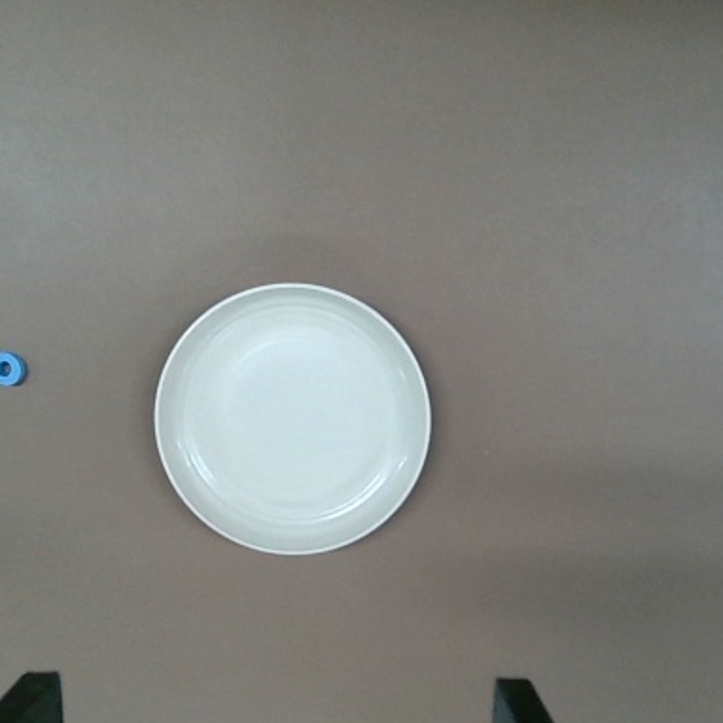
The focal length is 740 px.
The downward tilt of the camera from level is 85 degrees.
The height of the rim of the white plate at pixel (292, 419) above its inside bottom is 1.8 centimeters.
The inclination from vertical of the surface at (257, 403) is 88 degrees.
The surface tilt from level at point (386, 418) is 19 degrees.
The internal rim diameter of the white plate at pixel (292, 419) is 18.7 centimeters.
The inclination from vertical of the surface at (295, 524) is 68 degrees.
